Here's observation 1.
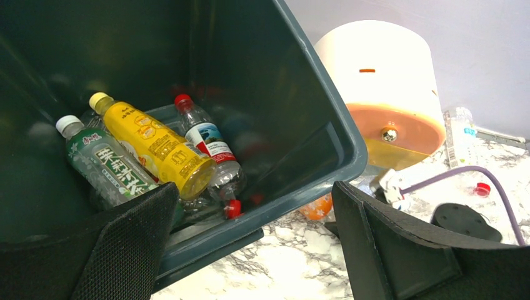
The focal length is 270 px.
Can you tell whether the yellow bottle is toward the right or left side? left
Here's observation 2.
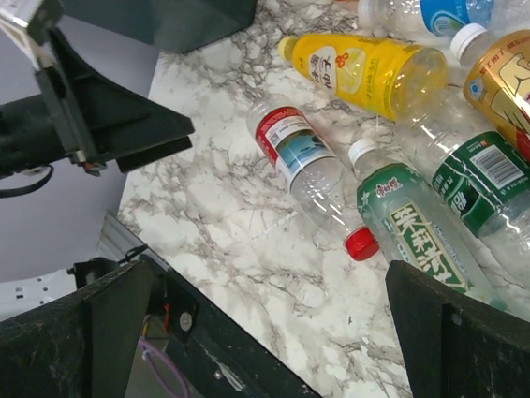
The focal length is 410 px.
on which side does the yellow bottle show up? right
